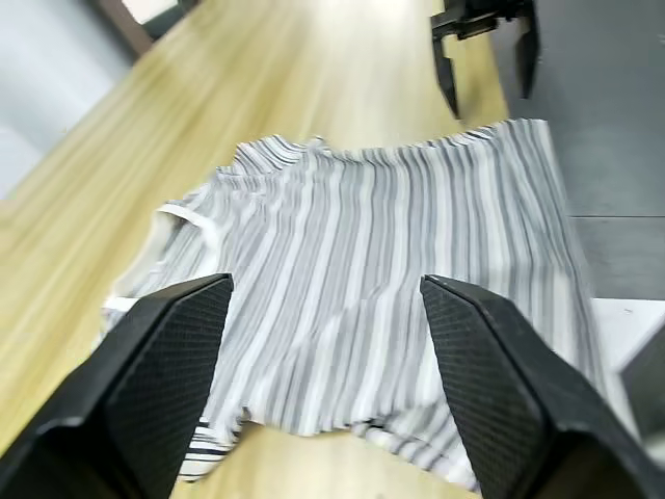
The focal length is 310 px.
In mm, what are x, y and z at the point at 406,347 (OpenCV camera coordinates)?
(48, 54, 208)

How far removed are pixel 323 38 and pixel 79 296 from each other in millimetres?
601

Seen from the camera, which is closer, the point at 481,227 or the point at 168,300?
the point at 168,300

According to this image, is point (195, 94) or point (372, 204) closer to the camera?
point (372, 204)

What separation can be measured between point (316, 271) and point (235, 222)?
0.442 ft

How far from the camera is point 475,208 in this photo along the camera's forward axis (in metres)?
0.255

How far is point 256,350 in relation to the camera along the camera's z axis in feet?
0.819

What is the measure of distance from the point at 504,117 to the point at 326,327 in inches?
10.51

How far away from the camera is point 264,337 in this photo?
10.04 inches

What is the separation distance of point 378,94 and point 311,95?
12.2cm

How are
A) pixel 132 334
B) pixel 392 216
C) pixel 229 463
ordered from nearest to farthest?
pixel 132 334 < pixel 229 463 < pixel 392 216

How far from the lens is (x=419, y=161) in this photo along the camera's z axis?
0.304m

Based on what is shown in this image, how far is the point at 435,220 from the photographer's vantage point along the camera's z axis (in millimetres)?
263

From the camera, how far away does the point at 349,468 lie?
185 millimetres

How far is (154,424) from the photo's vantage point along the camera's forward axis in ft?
0.198

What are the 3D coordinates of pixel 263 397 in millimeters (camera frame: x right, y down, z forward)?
(-50, 93, 223)

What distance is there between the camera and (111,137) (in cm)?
68.8

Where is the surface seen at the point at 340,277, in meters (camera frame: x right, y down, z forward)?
(0.005, 0.009, 0.266)

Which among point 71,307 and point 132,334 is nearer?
point 132,334

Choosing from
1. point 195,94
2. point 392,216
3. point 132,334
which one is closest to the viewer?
point 132,334

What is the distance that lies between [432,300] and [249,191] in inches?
13.24

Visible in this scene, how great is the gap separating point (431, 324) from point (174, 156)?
0.561m

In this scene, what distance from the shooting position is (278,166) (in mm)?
392
